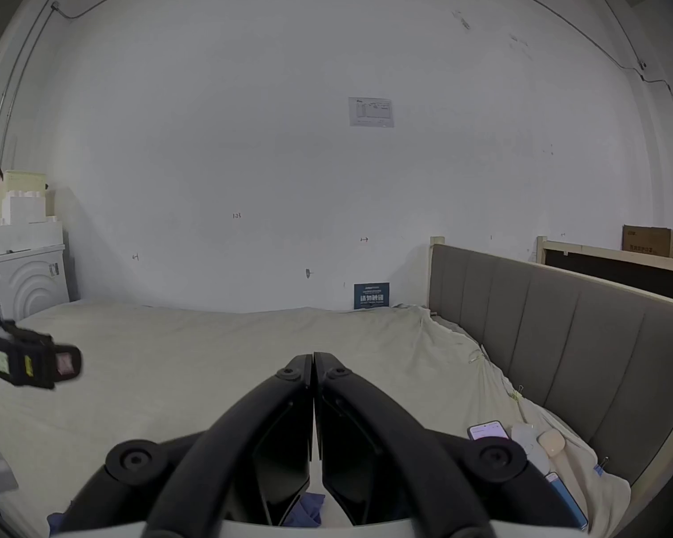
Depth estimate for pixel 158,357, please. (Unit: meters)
Roughly 0.640 meters.
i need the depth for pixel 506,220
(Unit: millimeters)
Roughly 1233 millimeters.
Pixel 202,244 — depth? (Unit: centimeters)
Roughly 113.0 centimeters.
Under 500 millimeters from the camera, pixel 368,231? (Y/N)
N.
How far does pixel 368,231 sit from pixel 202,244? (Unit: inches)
Roughly 32.3 inches.
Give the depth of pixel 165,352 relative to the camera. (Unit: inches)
Roughly 26.8 inches.
